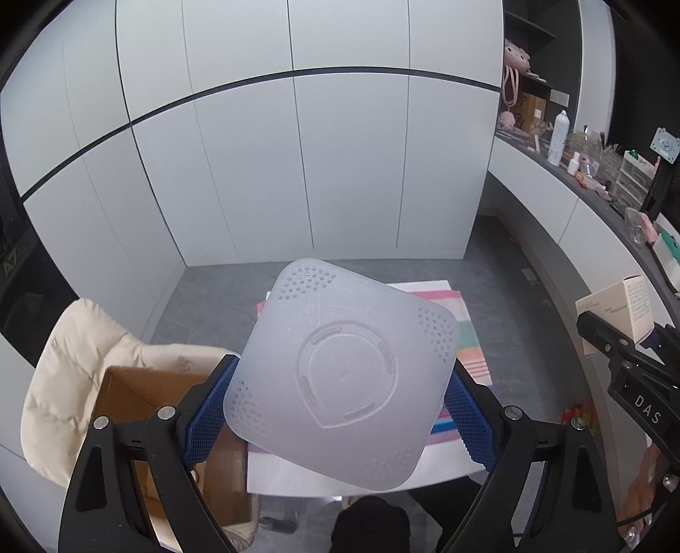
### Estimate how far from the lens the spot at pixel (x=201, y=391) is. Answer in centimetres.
approximately 8.1 centimetres

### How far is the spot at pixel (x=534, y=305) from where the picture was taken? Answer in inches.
approximately 47.9 inches

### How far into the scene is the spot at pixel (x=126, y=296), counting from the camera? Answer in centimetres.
approximately 100.2 centimetres

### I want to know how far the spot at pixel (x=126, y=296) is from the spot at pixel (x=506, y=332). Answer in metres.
approximately 1.927 metres

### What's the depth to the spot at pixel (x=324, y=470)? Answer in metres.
approximately 0.081 metres

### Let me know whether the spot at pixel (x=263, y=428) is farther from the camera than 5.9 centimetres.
yes

